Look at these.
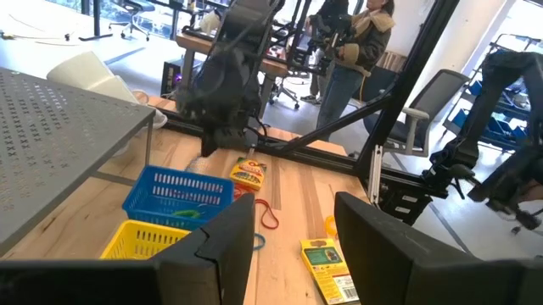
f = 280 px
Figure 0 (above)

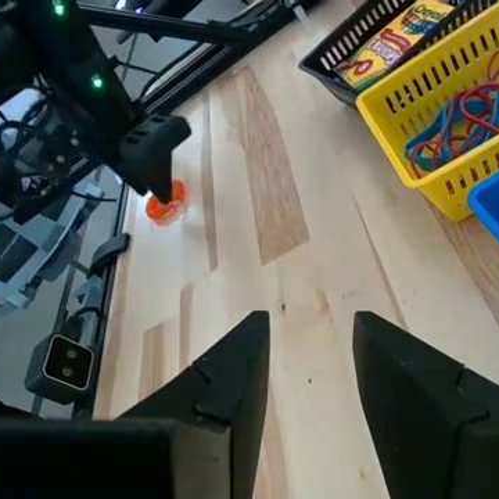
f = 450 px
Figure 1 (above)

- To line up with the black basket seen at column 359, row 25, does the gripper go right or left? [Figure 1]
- Right
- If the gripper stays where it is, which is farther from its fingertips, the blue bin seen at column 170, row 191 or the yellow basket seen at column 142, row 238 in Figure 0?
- The blue bin
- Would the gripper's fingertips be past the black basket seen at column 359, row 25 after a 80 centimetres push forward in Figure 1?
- Yep
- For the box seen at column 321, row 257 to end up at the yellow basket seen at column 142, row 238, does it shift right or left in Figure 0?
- Left
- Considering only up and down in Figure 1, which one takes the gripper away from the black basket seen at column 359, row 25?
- Down
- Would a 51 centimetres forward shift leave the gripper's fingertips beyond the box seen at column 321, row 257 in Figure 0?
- Yep
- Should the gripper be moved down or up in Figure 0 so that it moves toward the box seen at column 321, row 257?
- Down
